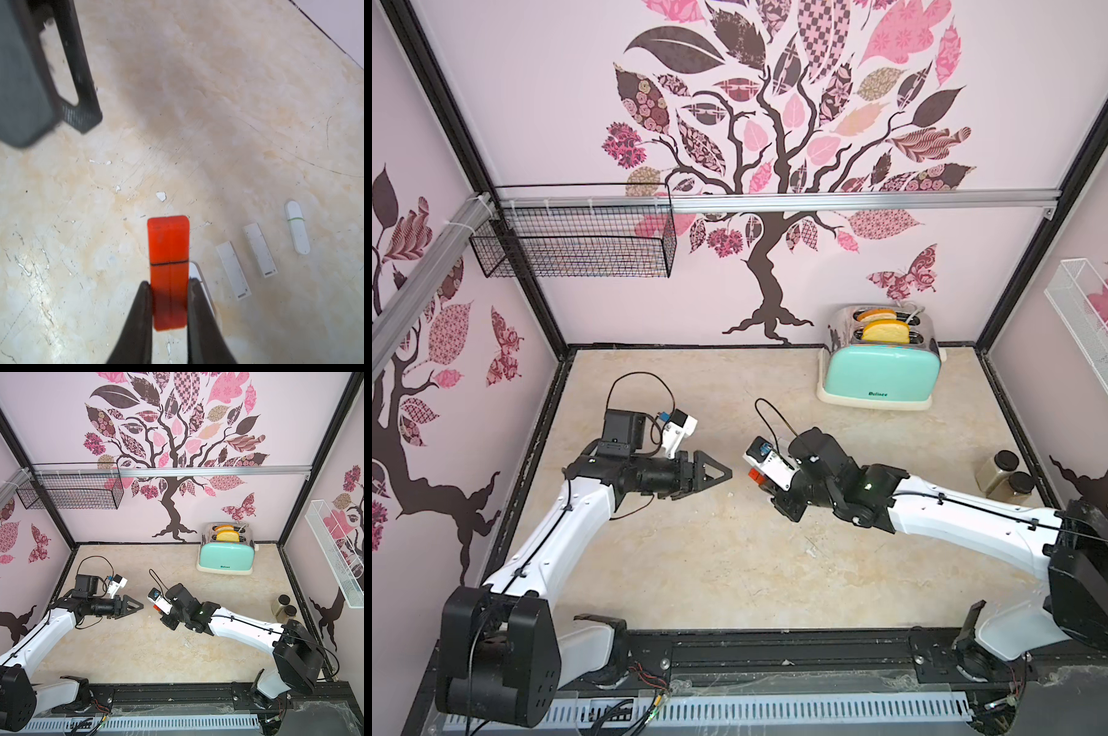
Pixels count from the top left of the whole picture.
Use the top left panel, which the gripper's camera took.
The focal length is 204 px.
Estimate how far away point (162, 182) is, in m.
0.266
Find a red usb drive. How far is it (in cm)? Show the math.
Location: (168, 252)
Edges: (168, 217), (173, 328)
Size in pixels = sqrt((173 - 168)**2 + (328 - 217)**2) = 111 px
Physical size ~ 5.0 cm
Distance from the camera = focal length * physical size / size in pixels = 204 * 5.0 / 111 = 9.2 cm
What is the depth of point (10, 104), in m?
0.054
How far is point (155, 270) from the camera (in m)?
0.085
